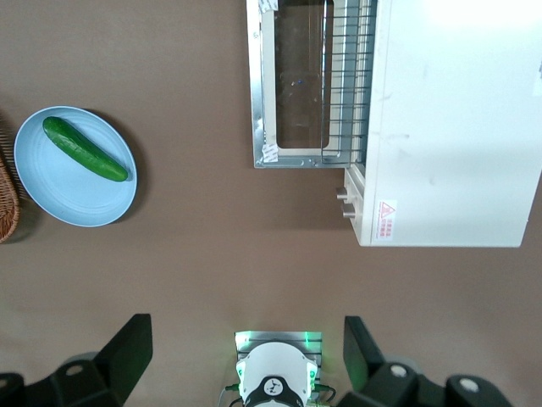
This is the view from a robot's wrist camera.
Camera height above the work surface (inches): 22.9
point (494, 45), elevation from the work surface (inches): 8.2
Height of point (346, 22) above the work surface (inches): 0.9
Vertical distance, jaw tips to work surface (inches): 18.0
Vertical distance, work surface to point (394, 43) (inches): 8.1
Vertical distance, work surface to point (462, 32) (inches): 8.2
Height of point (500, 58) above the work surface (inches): 8.2
